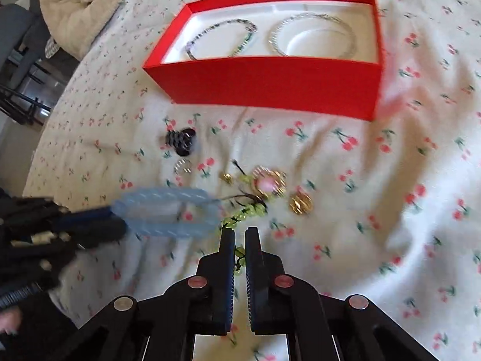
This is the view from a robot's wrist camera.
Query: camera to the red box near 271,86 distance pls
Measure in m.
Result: 0.153m or so.
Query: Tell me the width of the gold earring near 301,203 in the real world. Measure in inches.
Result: Close to 0.6in.
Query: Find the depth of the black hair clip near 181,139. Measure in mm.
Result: Its depth is about 195mm.
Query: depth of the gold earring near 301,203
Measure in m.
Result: Around 0.152m.
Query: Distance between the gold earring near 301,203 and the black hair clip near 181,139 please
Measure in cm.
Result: I'd say 10.9cm.
